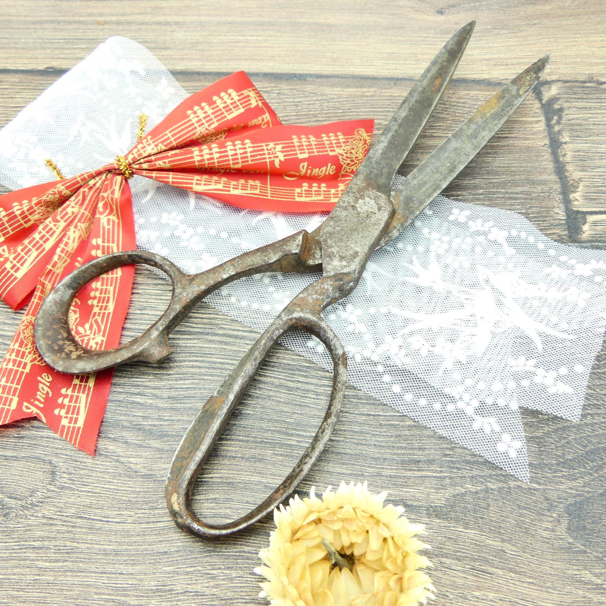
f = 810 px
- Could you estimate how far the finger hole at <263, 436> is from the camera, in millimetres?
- Roughly 319 mm.
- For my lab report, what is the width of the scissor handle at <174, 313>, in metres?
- Roughly 0.042 m.
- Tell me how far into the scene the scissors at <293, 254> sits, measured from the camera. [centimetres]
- Roughly 31.7 cm.
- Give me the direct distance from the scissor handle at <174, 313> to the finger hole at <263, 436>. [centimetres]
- Roughly 6.0 cm.
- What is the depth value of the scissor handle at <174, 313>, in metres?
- Roughly 0.308 m.
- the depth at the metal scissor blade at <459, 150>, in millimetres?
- Roughly 344 mm.
